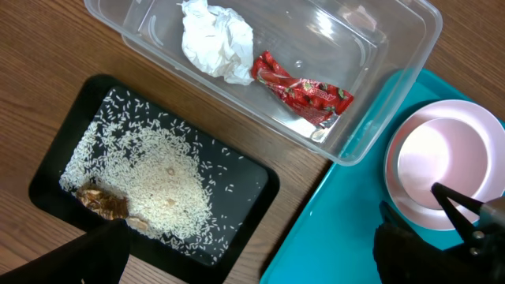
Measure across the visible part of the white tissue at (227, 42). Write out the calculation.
Physical size ≈ 8.3 cm
Endpoints: (182, 42), (252, 42)
Size in pixels = 252 - 182 = 70 px
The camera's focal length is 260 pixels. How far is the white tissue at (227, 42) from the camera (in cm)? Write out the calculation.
Distance from the camera = focal length · physical size / size in pixels = 260 · 8.3 / 70 = 30.8 cm
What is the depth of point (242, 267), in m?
0.376
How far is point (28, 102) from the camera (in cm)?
33.5
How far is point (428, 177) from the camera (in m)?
0.376
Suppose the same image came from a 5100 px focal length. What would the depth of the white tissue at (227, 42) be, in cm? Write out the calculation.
Distance from the camera = focal length · physical size / size in pixels = 5100 · 8.3 / 70 = 604.7 cm
